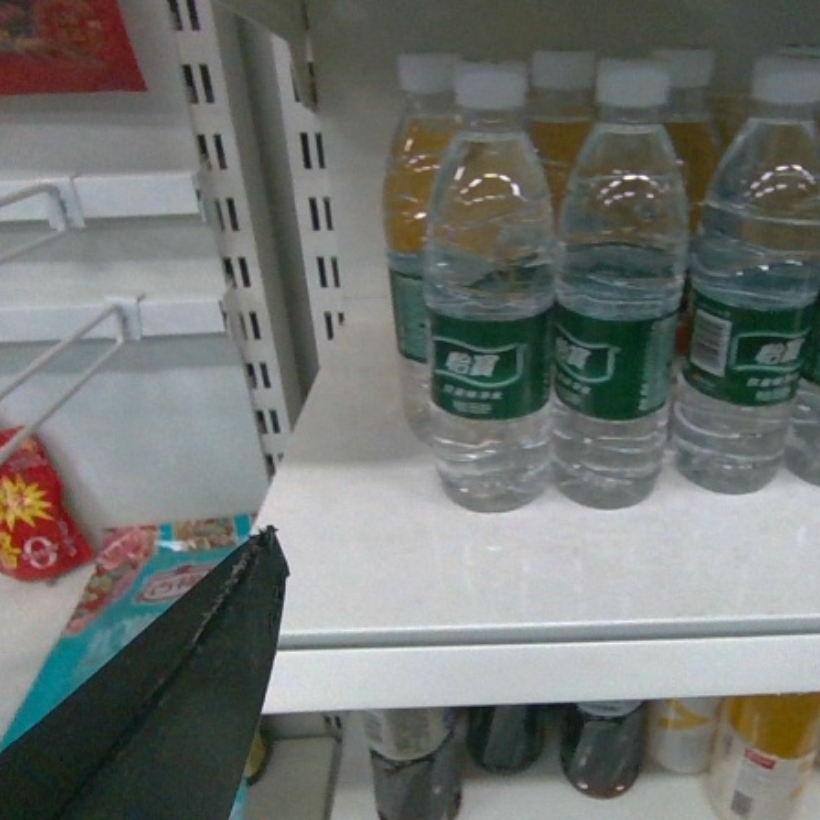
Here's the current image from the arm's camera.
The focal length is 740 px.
Q: lateral offset of the green label seen at (612, 361) from the end effector's fingertips. Round it. -> Just about 0.04 m to the right.
Suppose you drive the end effector forward by 0.4 m. Would you still come up short of the green label seen at (612, 361)? Write 1 for yes and 0 for no. -> 0
